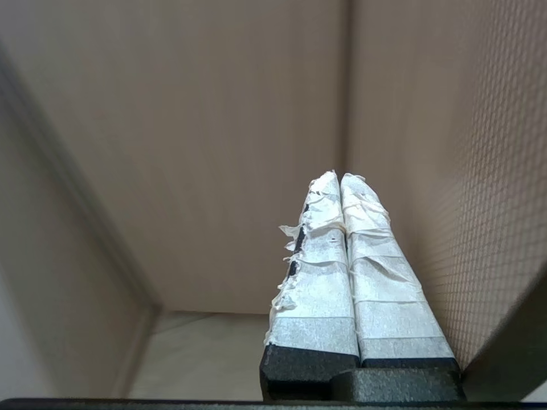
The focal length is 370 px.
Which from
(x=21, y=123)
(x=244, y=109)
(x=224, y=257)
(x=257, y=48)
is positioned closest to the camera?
(x=257, y=48)

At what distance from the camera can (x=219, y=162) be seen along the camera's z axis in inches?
21.46

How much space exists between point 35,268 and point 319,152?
0.467m

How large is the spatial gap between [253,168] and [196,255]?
0.876 ft

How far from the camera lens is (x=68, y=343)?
68.2cm

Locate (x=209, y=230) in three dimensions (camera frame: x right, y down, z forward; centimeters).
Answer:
(-11.1, 4.6, 66.8)

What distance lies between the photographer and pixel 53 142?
0.576m

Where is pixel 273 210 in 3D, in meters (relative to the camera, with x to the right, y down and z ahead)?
(0.000, 0.009, 0.613)

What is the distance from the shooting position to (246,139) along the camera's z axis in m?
0.510

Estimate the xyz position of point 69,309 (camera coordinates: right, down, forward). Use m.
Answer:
(-0.357, 0.184, 0.680)

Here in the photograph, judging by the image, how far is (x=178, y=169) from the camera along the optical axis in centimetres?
56.5

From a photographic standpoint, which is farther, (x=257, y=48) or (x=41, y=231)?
(x=41, y=231)

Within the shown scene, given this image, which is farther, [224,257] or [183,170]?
[224,257]

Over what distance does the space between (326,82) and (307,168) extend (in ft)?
0.451

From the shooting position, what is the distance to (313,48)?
1.340 feet

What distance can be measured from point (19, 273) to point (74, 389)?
0.280 metres

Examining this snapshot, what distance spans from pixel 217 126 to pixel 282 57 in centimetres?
13.1

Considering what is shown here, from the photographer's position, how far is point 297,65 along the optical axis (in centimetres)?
42.4

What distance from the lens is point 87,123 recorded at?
20.49 inches

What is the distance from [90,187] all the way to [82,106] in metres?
0.161

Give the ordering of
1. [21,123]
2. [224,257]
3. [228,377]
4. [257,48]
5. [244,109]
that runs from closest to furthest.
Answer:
1. [257,48]
2. [244,109]
3. [21,123]
4. [224,257]
5. [228,377]

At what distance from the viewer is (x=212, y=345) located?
90.5 cm

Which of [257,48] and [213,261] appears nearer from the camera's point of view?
[257,48]
